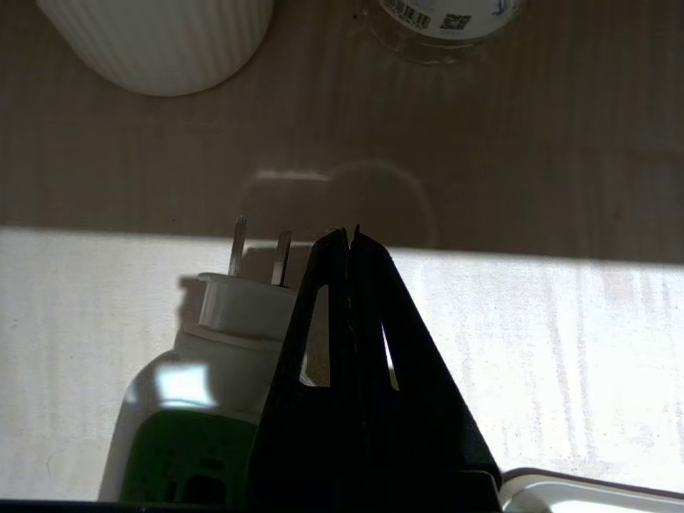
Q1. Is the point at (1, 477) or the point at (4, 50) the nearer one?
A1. The point at (1, 477).

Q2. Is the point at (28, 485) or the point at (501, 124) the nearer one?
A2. The point at (28, 485).

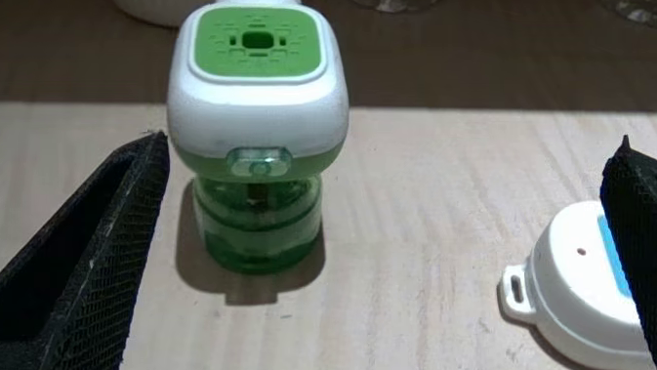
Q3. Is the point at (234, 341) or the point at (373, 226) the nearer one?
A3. The point at (234, 341).

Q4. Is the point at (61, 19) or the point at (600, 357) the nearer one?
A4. The point at (600, 357).

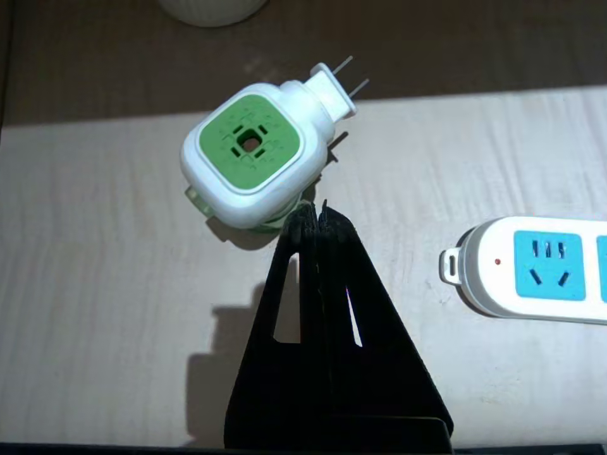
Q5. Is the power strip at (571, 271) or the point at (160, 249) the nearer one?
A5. The power strip at (571, 271).

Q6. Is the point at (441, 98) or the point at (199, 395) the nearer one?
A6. The point at (199, 395).

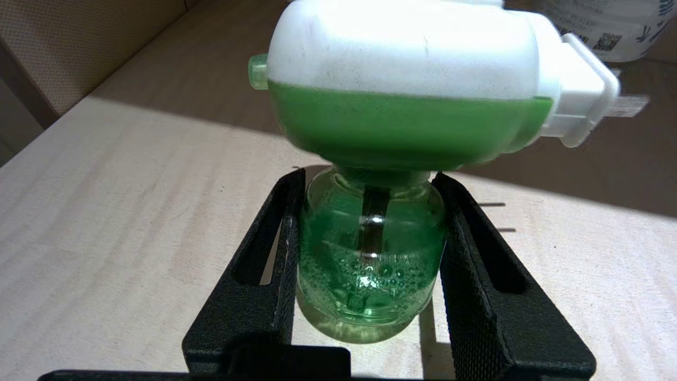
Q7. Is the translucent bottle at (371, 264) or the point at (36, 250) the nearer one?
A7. The translucent bottle at (371, 264).

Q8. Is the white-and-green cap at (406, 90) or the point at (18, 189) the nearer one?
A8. The white-and-green cap at (406, 90).

